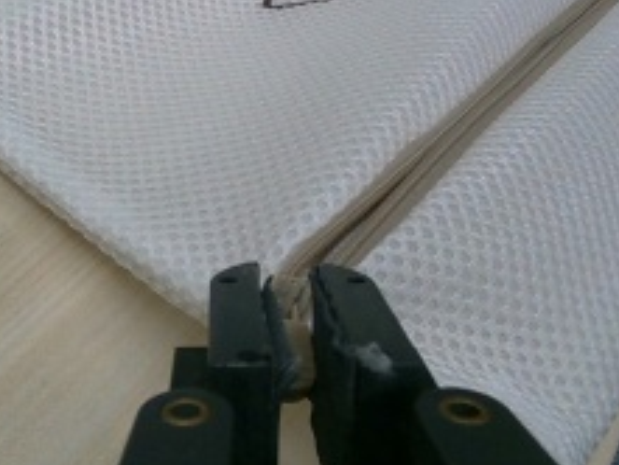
> depth from camera for the spot at 250,183
Roughly 17.8 cm
> Need the closer of the zipper at 469,133 and the spot at 32,418 to the camera.
The spot at 32,418
> camera to the spot at 407,281 distance pls
Roughly 15.3 cm
> Measure the straight-line distance from the spot at 32,418 to the spot at 214,208.
Roughly 7.3 cm
